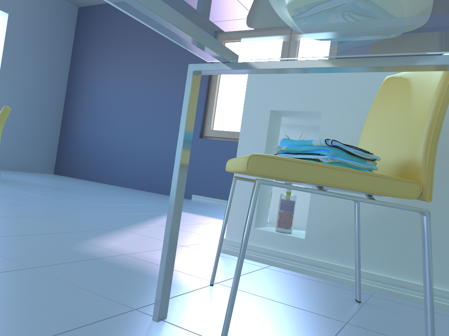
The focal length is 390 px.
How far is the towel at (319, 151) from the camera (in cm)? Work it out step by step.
Edges: (274, 148), (374, 161)
Real size ≈ 25.6 cm
Size in pixels = √((374 - 274)² + (161 - 148)²) = 101 px
Depth = focal length · real size / size in pixels = 390 · 25.6 / 101 = 98.9 cm
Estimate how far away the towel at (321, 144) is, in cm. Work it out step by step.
Edges: (280, 141), (379, 157)
Real size ≈ 25.5 cm
Size in pixels = √((379 - 280)² + (157 - 141)²) = 100 px
Depth = focal length · real size / size in pixels = 390 · 25.5 / 100 = 99.5 cm
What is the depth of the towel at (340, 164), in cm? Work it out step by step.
Edges: (298, 157), (375, 169)
Real size ≈ 19.9 cm
Size in pixels = √((375 - 298)² + (169 - 157)²) = 78 px
Depth = focal length · real size / size in pixels = 390 · 19.9 / 78 = 99.5 cm
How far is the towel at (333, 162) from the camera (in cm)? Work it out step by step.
Edges: (278, 153), (377, 169)
Real size ≈ 25.4 cm
Size in pixels = √((377 - 278)² + (169 - 153)²) = 100 px
Depth = focal length · real size / size in pixels = 390 · 25.4 / 100 = 99.1 cm
